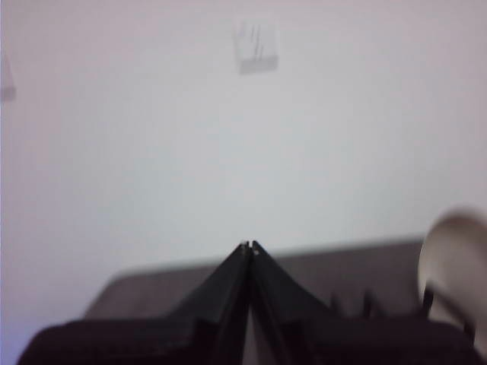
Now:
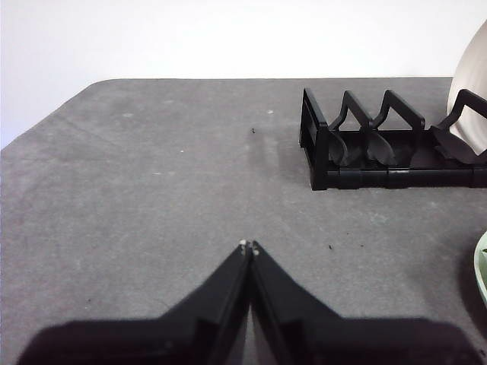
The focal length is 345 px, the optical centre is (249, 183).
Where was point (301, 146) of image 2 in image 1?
hidden
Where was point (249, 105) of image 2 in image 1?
hidden
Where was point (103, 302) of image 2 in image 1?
out of view
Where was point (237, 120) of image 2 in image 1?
hidden
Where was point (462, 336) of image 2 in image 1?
on the gripper
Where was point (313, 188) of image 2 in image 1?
out of view
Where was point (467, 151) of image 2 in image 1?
hidden
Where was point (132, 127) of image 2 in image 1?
hidden
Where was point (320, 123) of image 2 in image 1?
hidden
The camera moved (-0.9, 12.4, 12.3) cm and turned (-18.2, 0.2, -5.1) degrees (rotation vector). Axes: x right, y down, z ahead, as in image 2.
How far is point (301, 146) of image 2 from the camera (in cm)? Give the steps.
Same point in image 1: hidden, so can't triangulate
Depth by eye ≈ 46.8 cm
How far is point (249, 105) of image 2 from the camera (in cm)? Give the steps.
Same point in image 1: hidden, so can't triangulate
Depth by eye ≈ 60.6 cm
